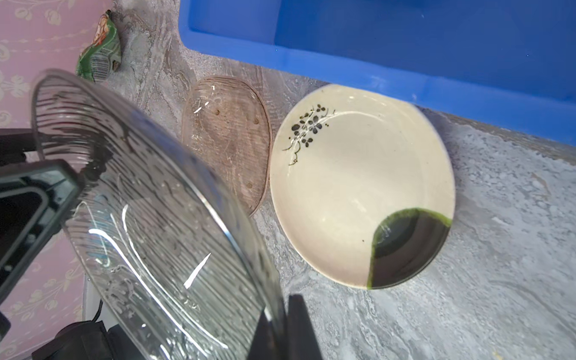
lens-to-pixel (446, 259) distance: 213mm
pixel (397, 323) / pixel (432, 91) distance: 191mm
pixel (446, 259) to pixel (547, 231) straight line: 60mm
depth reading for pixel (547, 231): 177mm
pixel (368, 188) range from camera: 235mm
